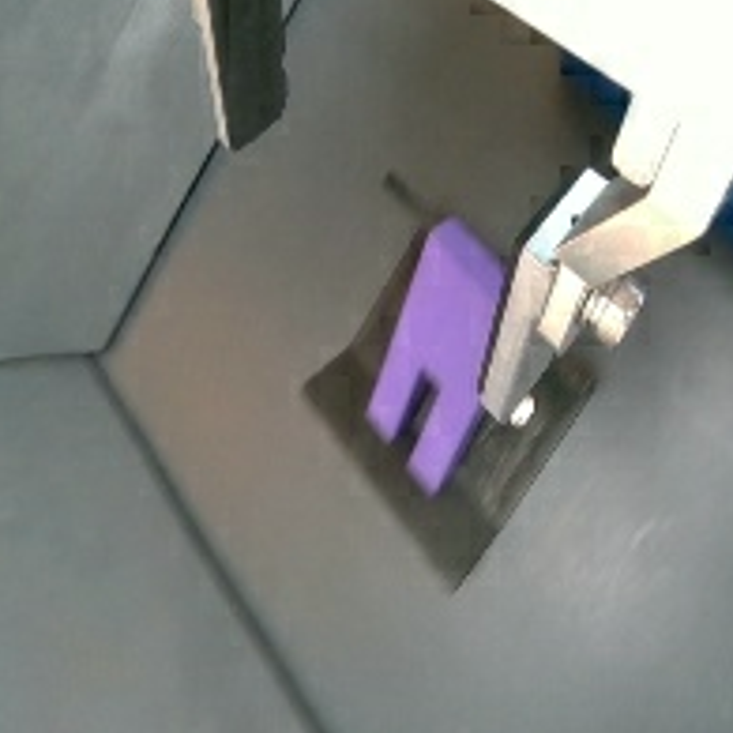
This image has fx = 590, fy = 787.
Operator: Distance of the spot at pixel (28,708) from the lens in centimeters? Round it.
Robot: 33 cm
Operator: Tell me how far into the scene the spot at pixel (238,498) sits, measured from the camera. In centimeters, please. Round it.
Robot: 40 cm
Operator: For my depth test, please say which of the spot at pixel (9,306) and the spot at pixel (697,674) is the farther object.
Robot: the spot at pixel (9,306)
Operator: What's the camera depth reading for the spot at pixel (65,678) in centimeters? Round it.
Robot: 35 cm
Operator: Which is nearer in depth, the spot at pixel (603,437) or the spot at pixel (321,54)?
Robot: the spot at pixel (603,437)
